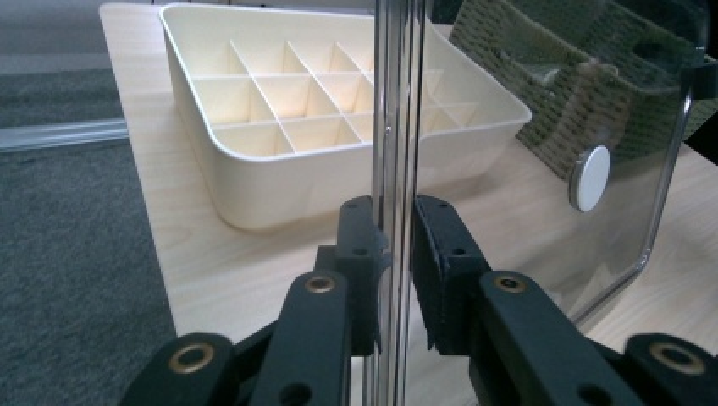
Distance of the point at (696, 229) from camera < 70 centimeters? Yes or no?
yes
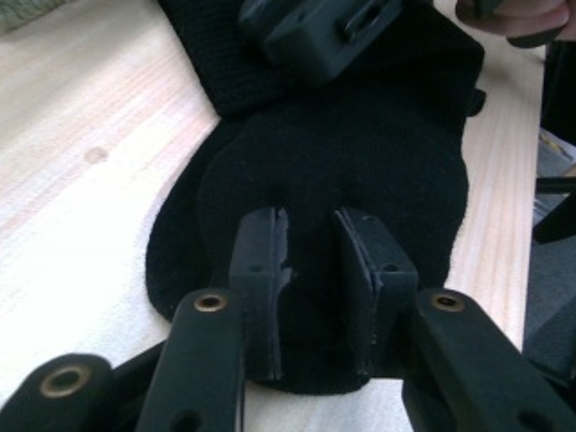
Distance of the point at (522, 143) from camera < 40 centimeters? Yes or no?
yes
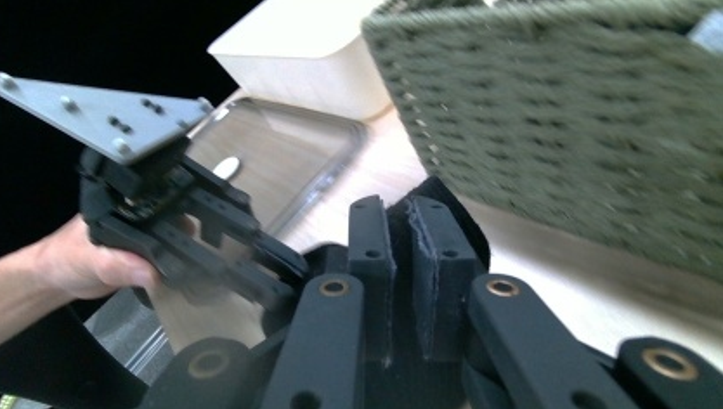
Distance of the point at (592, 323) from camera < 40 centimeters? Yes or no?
yes
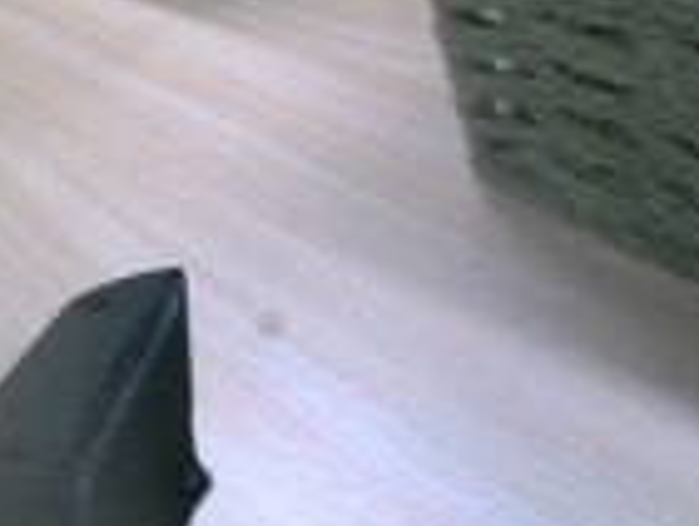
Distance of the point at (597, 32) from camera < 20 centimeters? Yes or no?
yes
